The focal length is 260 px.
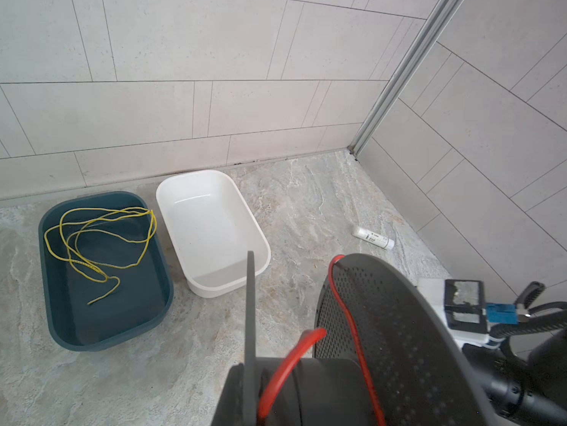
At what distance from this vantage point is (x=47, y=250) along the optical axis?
1.110ft

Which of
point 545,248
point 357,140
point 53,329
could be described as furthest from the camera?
point 357,140

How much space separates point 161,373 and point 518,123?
2.667ft

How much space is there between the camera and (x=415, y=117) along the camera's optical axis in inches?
30.23

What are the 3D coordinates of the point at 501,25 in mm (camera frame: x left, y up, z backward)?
(-428, 348, -615)

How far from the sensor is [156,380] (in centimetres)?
34.2

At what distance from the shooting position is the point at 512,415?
25.6 centimetres

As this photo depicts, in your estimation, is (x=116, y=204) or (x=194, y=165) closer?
(x=116, y=204)

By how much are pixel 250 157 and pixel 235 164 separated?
0.05 meters

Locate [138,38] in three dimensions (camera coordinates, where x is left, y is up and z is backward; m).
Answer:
(0.230, 0.254, -0.388)

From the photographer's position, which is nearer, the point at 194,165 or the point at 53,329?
the point at 53,329

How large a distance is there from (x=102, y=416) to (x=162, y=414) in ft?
0.26

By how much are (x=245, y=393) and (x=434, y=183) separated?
0.81m

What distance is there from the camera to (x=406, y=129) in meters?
0.79

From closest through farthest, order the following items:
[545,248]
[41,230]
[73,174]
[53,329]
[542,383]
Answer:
[542,383]
[53,329]
[41,230]
[73,174]
[545,248]

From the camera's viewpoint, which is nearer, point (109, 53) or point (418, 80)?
point (109, 53)

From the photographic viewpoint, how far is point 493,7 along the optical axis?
0.62 metres

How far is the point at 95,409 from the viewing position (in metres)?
0.30

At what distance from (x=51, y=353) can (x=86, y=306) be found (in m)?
0.07

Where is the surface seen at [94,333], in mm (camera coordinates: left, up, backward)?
(288, -172, -340)

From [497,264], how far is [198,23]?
0.80 meters

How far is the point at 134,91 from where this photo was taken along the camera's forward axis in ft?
1.43

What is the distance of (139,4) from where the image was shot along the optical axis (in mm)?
363
